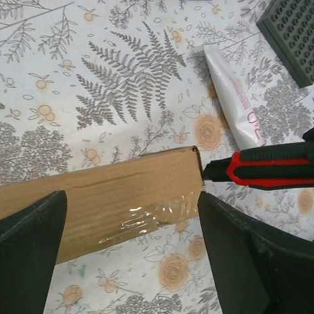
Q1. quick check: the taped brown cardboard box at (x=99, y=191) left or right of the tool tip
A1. left

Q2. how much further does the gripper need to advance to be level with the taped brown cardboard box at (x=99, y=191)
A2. 14 millimeters

